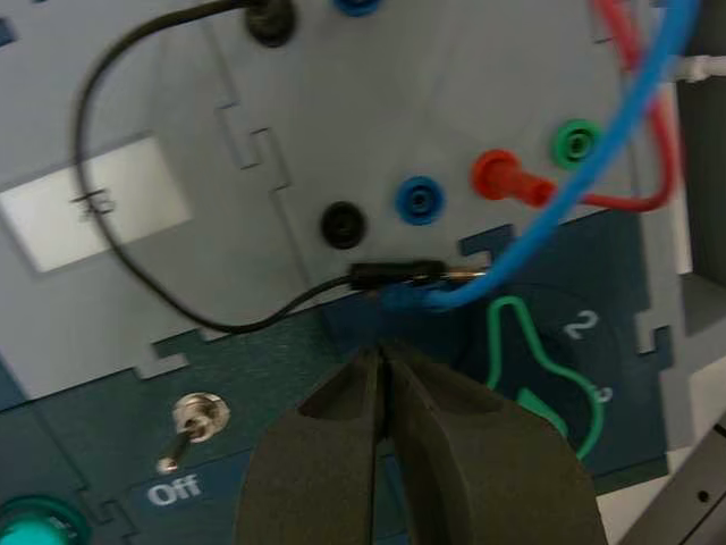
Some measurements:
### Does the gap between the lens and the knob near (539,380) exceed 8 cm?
yes

